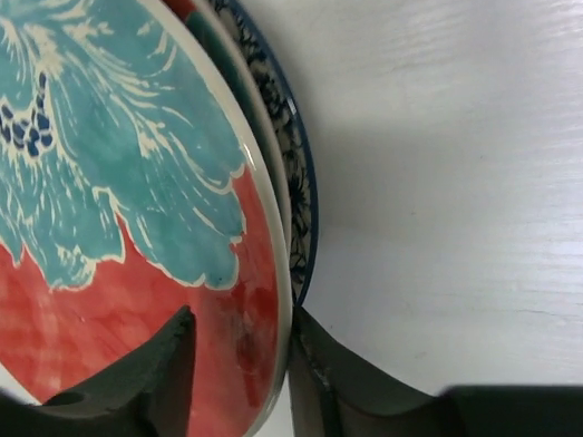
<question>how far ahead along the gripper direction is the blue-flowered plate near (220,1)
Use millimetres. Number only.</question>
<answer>79</answer>
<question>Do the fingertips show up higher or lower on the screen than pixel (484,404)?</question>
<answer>higher</answer>
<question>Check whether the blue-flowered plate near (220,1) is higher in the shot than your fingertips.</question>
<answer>yes</answer>
